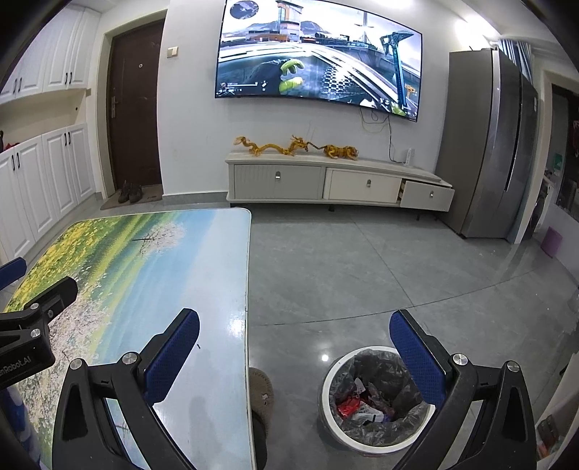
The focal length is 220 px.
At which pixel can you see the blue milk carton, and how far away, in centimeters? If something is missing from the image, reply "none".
none
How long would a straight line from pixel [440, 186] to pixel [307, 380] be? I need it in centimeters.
171 cm
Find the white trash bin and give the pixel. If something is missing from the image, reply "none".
[376, 401]
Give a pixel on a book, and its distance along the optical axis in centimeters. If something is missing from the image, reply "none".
none
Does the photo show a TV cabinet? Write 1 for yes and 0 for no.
1
